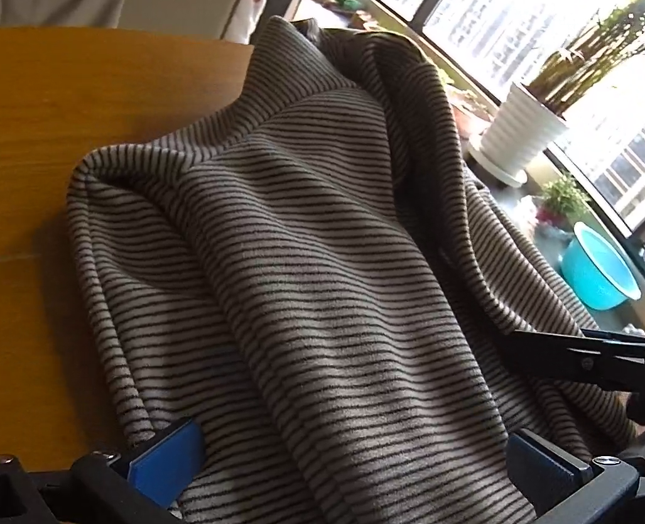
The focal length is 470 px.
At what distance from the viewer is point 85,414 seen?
0.504 feet

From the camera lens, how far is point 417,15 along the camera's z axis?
2896mm

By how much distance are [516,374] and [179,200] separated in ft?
0.613

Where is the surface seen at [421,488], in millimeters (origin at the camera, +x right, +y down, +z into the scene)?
(32, 74, 141)

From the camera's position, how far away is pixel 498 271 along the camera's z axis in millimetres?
254

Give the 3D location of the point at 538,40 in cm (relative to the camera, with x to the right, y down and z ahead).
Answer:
(116.9, -128.2, 223.7)

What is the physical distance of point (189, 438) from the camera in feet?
0.431

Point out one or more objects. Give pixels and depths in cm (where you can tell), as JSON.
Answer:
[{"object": "striped garment", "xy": [303, 254]}, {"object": "turquoise basin", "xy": [601, 271], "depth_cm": 156.0}, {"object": "white plant pot", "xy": [519, 132], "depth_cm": 186.1}]

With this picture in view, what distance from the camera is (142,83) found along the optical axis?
32.8 centimetres

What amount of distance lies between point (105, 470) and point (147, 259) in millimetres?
115

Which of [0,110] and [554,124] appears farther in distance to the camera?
[554,124]

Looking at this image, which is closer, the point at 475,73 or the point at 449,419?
the point at 449,419

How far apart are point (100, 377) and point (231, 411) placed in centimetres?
5.8

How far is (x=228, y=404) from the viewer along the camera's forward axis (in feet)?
0.508

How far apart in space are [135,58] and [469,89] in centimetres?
249.4

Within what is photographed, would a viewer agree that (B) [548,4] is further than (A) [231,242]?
Yes

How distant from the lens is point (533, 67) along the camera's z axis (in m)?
2.297

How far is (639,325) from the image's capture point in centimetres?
164.7
